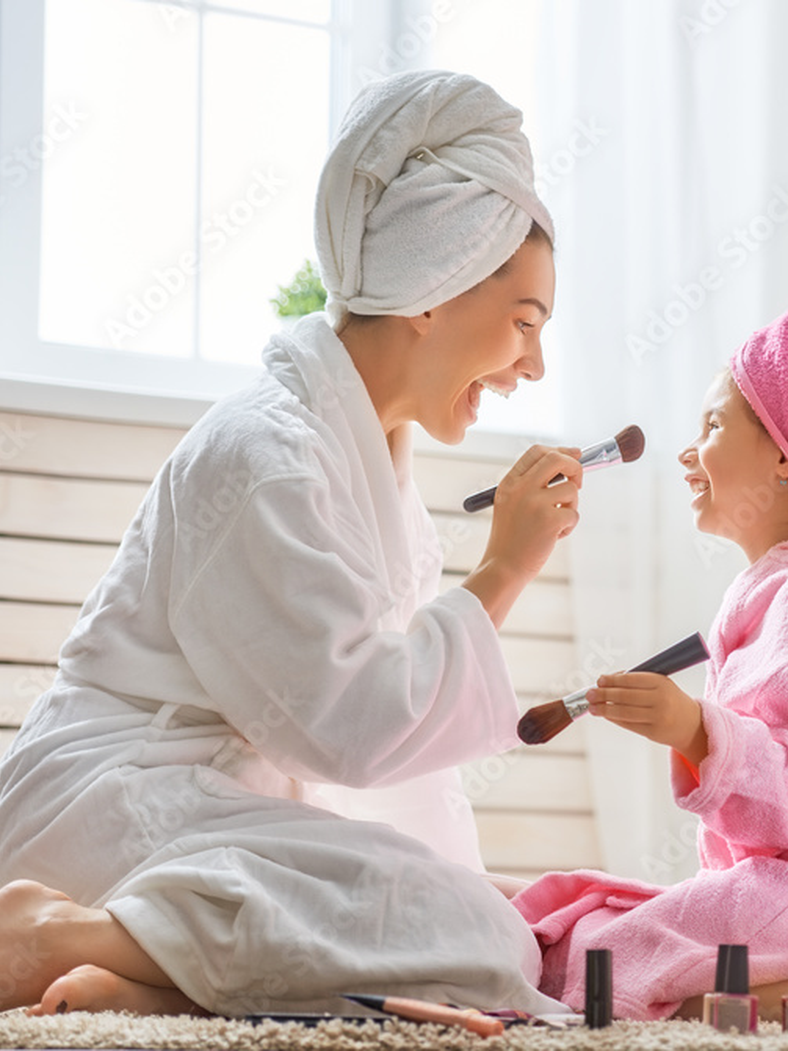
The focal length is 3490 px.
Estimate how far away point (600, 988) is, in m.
2.848
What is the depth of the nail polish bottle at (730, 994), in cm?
285.5
